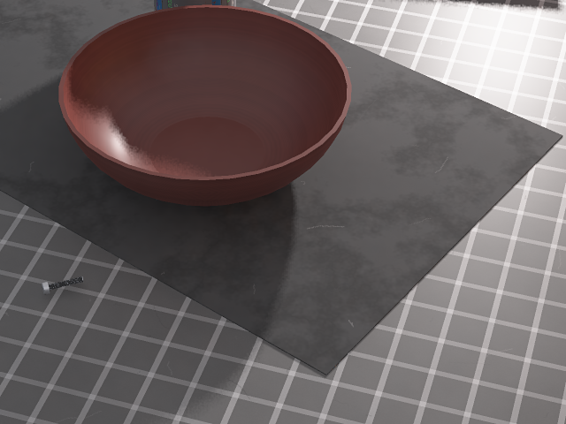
Query: What's the camera depth reading for the bolt at [60, 284]? Answer in a sentence.
Result: The camera is separated from the bolt at [60, 284] by 34.5 in.
Query: The bowl at [205, 102] to the bolt at [60, 284], how far? Answer in a sentence.
Result: The straight-line distance between the bowl at [205, 102] and the bolt at [60, 284] is 7.9 in.
Query: How far off is the bowl at [205, 102] from whoever took this picture? Answer in a sentence.
Result: From the viewpoint of this photo, the bowl at [205, 102] is 39.8 in away.
Query: How far is point [70, 107] from me, looking through this camera? Answer in a sentence.
Result: The distance between the camera and point [70, 107] comes out to 37.0 in.
Query: Camera distance of point [221, 52]? Answer in a sentence.
Result: Along the camera's viewing axis, point [221, 52] is 40.0 in out.
